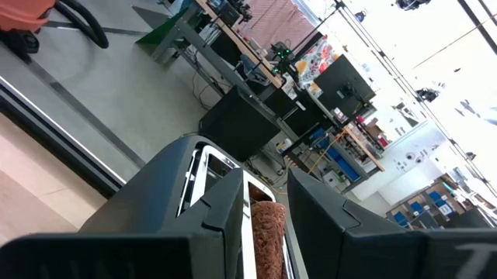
How far should I advance the hand so its fingertips are level with the brown toast slice at (x=266, y=237) (cm)? A rough figure will do. Just the number.
6
Are the gripper and the brown toast slice at (x=266, y=237) aligned to within 4 cm? (Y/N)
N.
